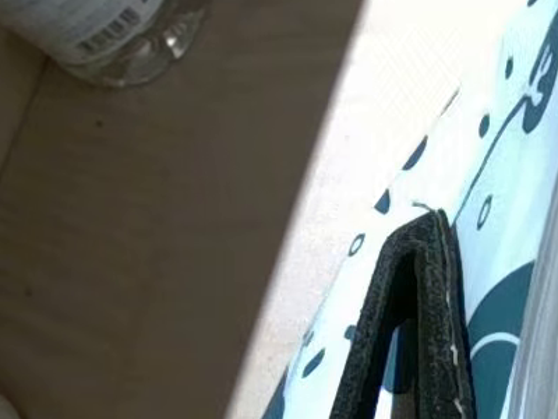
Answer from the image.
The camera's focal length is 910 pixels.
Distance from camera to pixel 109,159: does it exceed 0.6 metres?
no

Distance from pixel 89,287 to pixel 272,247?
0.078 metres

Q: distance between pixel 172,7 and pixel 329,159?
0.089 metres

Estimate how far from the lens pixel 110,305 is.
0.326 metres

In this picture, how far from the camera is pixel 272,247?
0.297 metres

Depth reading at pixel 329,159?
0.300 metres

